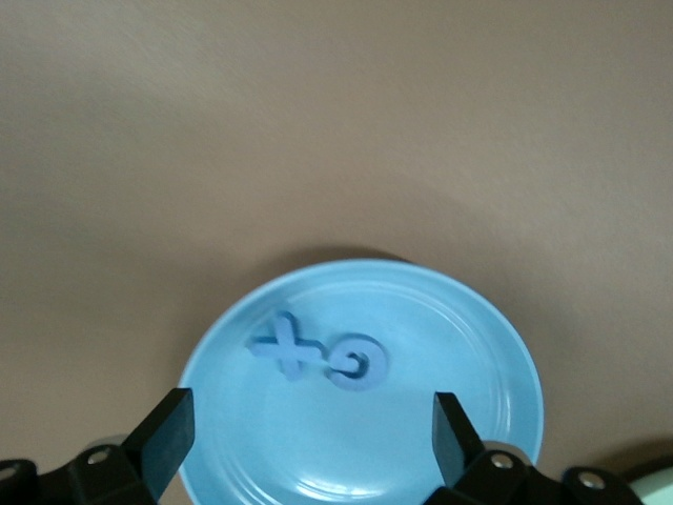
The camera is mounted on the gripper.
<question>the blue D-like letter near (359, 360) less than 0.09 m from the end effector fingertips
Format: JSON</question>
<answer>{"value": true}</answer>
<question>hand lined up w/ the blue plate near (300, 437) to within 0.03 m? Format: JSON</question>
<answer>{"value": false}</answer>
